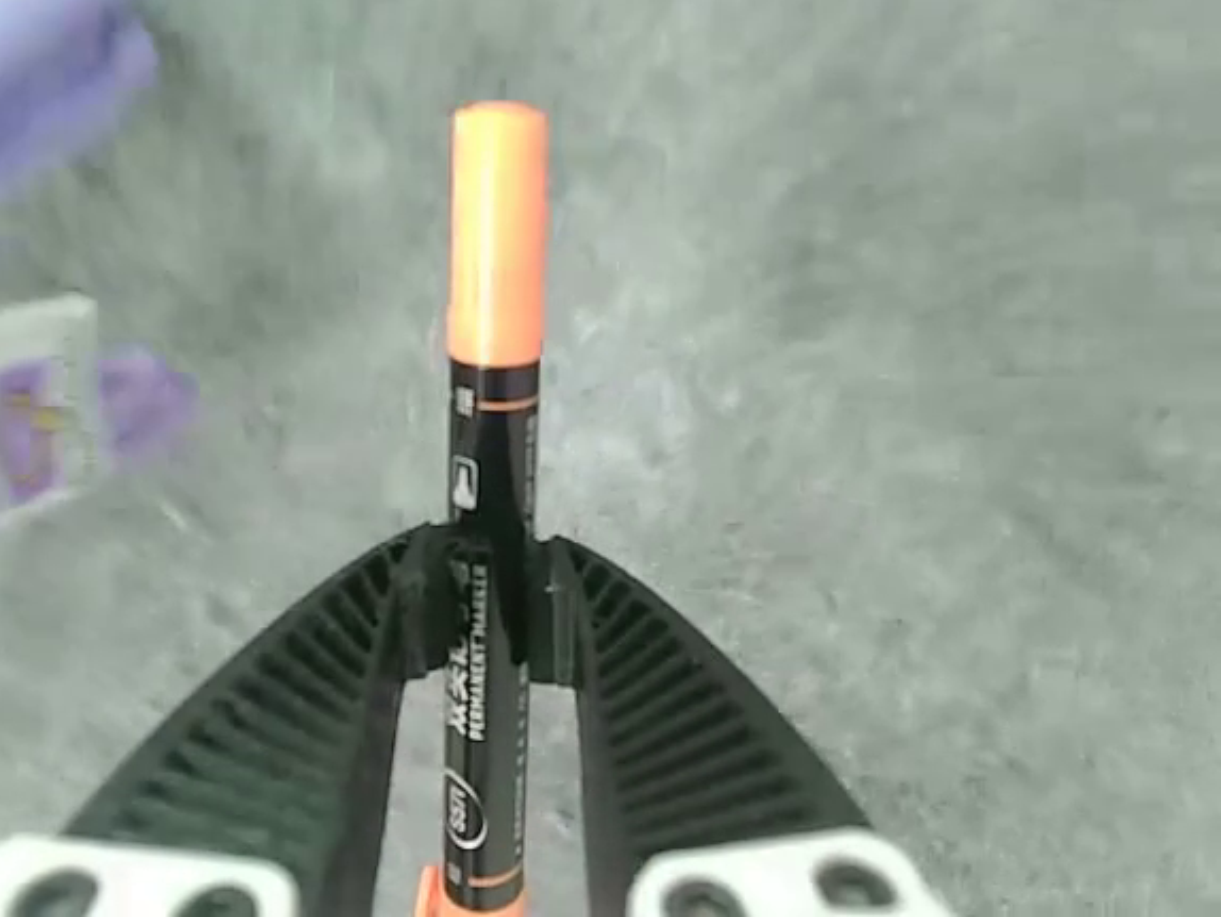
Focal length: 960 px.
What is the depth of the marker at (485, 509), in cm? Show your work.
True span ≈ 1.1 cm
Endpoints: (450, 508), (532, 511)
Span in pixels = √((532 - 450)² + (511 - 508)²) = 82 px
Distance = focal length · true span / span in pixels = 960 · 1.1 / 82 = 12.9 cm
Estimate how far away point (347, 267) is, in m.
0.214
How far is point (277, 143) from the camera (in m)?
0.206
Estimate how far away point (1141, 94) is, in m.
0.211
